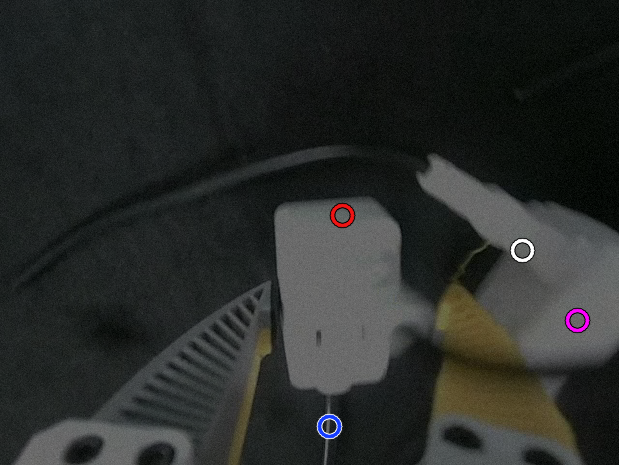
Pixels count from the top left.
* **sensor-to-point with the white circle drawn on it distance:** 9.9 cm
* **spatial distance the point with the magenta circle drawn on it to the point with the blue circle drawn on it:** 8.9 cm
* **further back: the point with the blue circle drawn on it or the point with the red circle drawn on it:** the point with the blue circle drawn on it
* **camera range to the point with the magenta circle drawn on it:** 9.9 cm
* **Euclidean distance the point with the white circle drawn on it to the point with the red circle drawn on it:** 4.1 cm
